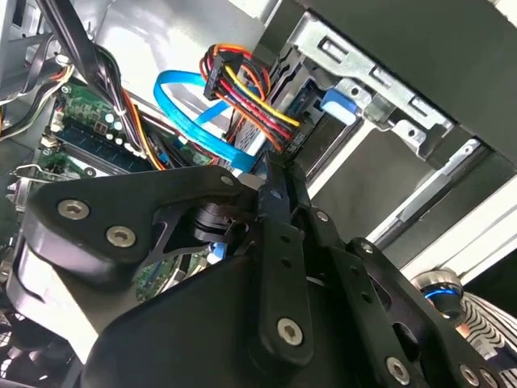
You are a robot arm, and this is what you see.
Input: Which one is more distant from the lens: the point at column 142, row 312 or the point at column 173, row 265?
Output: the point at column 173, row 265
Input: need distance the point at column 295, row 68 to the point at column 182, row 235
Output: 4.6 in
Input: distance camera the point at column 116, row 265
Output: 2.7 in
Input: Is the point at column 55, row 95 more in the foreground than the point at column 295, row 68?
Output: no
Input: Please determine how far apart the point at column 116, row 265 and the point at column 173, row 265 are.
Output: 10.6 in
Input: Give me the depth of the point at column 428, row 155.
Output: 5.9 in
